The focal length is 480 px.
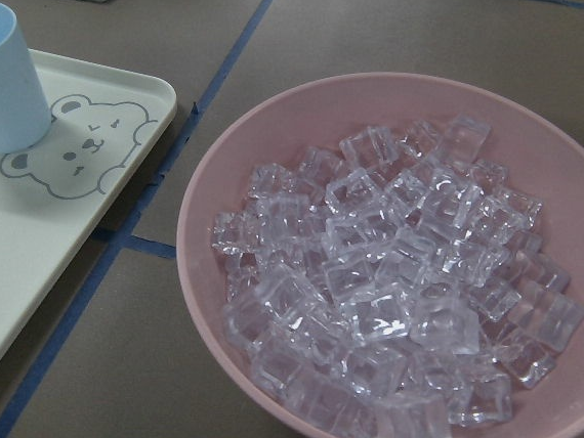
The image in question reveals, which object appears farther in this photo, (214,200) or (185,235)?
(214,200)

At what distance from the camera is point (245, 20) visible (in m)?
0.466

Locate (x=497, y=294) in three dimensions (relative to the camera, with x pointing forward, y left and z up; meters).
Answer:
(0.234, -0.102, -0.038)

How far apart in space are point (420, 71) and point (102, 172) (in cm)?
27.7

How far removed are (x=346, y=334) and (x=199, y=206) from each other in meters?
0.091

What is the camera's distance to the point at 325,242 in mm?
239

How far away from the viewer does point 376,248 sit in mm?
236

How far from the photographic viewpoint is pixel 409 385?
0.656ft

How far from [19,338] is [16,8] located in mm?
360

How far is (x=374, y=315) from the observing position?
8.40 inches

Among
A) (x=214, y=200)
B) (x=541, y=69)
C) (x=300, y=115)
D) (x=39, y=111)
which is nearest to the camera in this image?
(x=214, y=200)

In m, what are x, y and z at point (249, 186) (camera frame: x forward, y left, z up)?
(0.257, 0.023, 0.017)

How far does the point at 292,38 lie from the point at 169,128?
0.154m

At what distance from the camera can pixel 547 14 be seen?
0.473 metres

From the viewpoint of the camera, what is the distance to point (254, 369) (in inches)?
7.76

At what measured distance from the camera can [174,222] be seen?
1.064ft

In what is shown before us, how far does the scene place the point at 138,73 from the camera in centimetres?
39.6

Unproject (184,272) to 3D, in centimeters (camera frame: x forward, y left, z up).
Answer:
(19.8, 4.4, -2.2)

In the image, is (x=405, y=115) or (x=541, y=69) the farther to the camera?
(x=541, y=69)

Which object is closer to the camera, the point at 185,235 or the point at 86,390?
the point at 185,235

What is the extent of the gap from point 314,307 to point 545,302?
112 mm

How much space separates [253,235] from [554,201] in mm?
157

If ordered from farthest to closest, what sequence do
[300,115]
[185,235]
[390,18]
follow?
[390,18]
[300,115]
[185,235]
